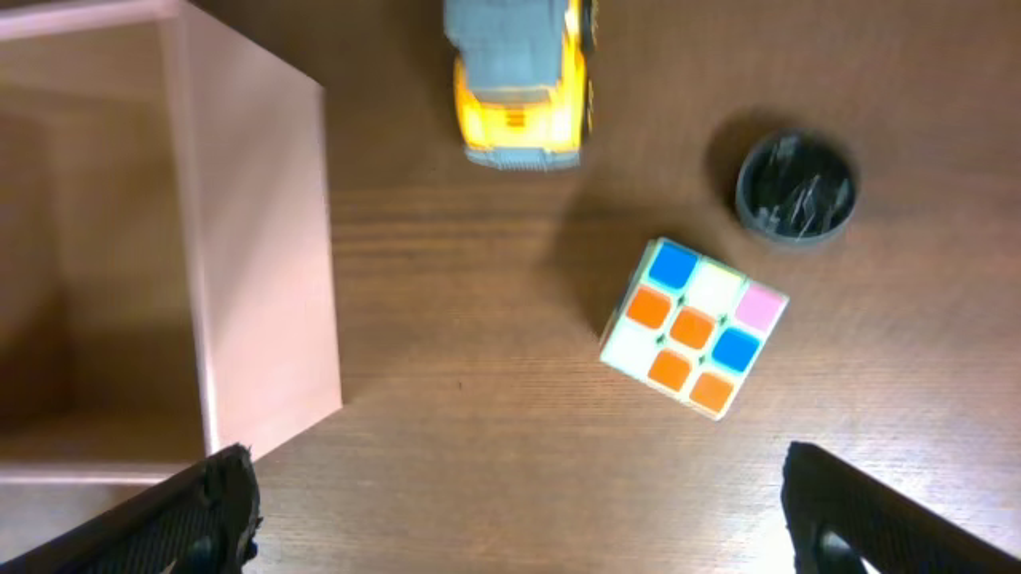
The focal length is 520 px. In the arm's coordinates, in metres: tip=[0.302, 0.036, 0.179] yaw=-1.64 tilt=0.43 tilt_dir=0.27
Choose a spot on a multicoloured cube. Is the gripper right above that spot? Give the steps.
Multicoloured cube: pixel (696, 316)
Where the gripper would land: (559, 343)
Gap right in the image ≈ 0.059 m
Gap up in the image ≈ 0.020 m
Image right, in the arm's axes = (cos(yaw), sin(yaw)) = (cos(-1.64), sin(-1.64)) = (-0.069, -0.998)
Image up, in the arm's axes = (-sin(yaw), cos(yaw)) = (0.998, -0.069)
Move = gap right × image right + gap up × image up = 0.059 × (-0.069, -0.998) + 0.020 × (0.998, -0.069) = (0.016, -0.060) m
Target = tip + move = (0.302, 0.036) + (0.016, -0.060) = (0.318, -0.024) m
Distance to move = √(0.016² + (-0.060)²) = 0.062 m
Lined up (within 0.02 m)? 0.062 ≥ 0.02, so no
